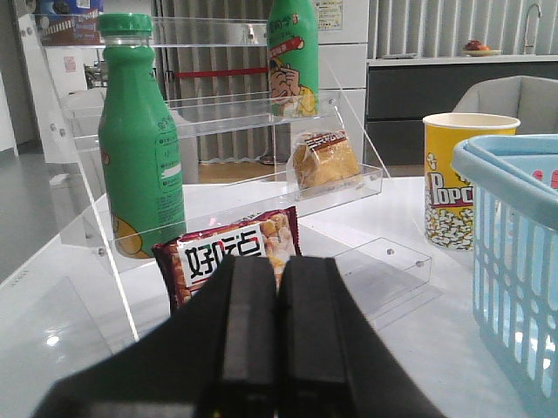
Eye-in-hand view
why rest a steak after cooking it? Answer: So it keeps more of its juices
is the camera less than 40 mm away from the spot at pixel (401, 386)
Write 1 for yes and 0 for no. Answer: 0
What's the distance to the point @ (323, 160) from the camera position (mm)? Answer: Roughly 500 mm from the viewpoint.
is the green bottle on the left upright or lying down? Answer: It's standing upright.
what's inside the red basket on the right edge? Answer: The basket on the right is light blue, not red, and only a bit of something red or pink shows inside it.
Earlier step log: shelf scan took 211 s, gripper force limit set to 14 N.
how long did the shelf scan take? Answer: 211 s
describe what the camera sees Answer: A gripper points at a white table with a clear tiered rack holding green bottles and snack packets, with a yellow and white container and a light blue basket on the right and cabinets behind.
